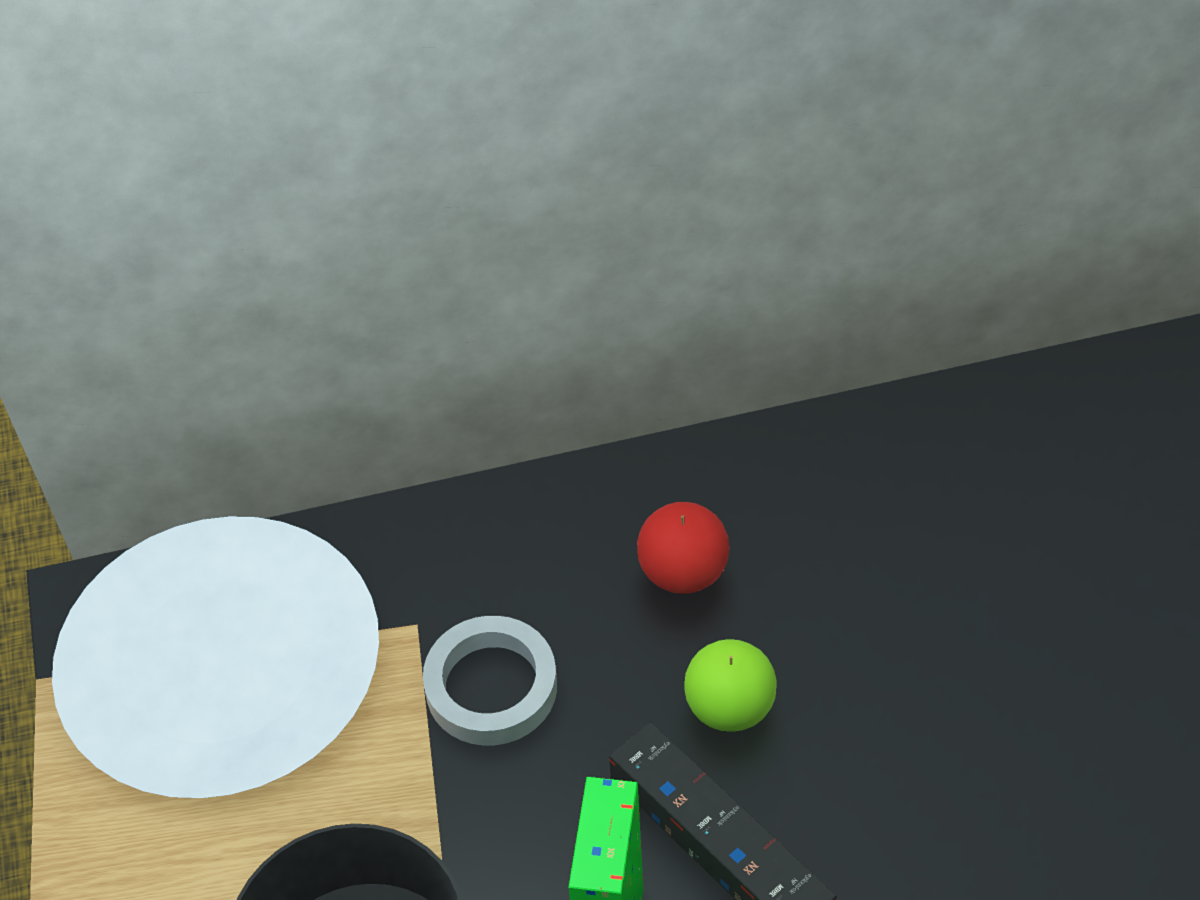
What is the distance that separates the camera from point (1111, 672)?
163.3cm

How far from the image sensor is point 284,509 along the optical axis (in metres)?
2.091

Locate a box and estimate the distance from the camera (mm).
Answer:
(608, 843), 1369 mm

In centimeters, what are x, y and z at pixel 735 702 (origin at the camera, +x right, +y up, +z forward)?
(10.5, -19.6, 156.7)

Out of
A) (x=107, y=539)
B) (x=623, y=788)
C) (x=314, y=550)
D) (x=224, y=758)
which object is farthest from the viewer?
(x=107, y=539)

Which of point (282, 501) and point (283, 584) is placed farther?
point (282, 501)

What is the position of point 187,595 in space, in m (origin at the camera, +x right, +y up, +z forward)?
(-0.348, -0.123, 1.708)

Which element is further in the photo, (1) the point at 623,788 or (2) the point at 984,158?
(2) the point at 984,158

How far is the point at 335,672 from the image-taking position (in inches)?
64.94

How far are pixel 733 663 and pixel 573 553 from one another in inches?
8.28

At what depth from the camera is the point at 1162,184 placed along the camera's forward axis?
2.019 m

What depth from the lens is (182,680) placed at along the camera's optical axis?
1659 mm

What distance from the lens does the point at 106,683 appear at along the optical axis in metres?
1.655

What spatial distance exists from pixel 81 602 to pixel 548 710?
1.330 ft

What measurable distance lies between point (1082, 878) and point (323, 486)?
0.896 metres

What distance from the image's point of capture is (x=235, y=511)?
2.074 metres

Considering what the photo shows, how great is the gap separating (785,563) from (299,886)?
48.7cm

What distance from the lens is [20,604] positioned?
280.5 centimetres
